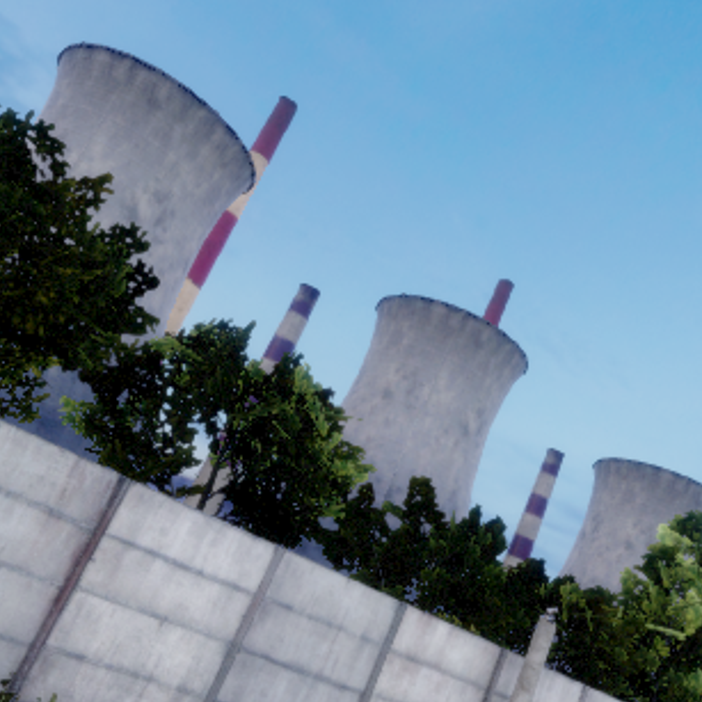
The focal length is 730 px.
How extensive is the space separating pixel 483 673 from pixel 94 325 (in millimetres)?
11456

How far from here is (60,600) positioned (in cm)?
1160

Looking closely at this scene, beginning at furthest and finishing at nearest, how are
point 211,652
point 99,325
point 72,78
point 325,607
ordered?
point 72,78, point 99,325, point 325,607, point 211,652

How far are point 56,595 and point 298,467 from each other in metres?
7.66

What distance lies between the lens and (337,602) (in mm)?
13865

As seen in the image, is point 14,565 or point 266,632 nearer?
point 14,565

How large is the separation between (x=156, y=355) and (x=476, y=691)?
406 inches

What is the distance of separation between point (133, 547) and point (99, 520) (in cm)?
72

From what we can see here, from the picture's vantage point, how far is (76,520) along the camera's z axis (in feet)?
38.9

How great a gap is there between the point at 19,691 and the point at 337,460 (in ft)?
32.2

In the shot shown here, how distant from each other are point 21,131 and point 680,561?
22.2 meters

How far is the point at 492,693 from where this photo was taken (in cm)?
1541

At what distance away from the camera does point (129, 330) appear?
686 inches

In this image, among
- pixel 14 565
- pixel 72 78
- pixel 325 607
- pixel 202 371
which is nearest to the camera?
pixel 14 565

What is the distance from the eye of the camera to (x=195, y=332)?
66.5ft

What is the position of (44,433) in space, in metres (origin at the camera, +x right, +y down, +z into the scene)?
(-27.30, 7.81, 68.52)

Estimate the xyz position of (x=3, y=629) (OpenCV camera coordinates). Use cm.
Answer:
(-516, 425, 1126)

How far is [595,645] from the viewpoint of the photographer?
20.4m

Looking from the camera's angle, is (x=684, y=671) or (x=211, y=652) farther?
(x=684, y=671)

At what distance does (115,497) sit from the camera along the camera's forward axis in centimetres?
1210

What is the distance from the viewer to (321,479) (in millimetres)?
17957

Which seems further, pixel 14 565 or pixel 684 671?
pixel 684 671

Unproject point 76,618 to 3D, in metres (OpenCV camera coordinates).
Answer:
(-4.26, 4.27, 11.72)
